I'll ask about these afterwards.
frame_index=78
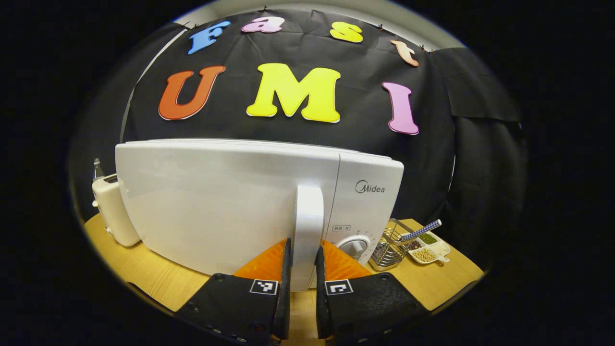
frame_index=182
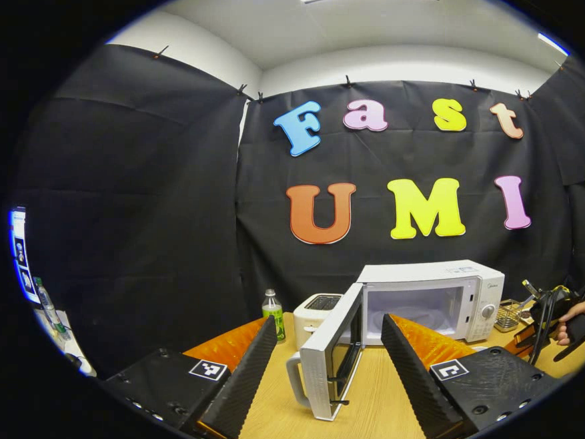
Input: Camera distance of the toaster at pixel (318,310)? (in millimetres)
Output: 483 millimeters
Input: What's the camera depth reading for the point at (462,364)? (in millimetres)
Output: 48 millimeters
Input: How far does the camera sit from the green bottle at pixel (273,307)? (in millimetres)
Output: 547 millimeters
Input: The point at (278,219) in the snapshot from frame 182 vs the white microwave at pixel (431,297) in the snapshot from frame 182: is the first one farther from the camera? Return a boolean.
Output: true
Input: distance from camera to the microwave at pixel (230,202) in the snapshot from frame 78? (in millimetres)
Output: 120 millimeters
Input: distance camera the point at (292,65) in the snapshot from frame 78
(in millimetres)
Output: 447 millimeters
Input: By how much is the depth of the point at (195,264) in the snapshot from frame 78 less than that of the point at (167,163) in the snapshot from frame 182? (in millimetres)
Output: 597 millimeters
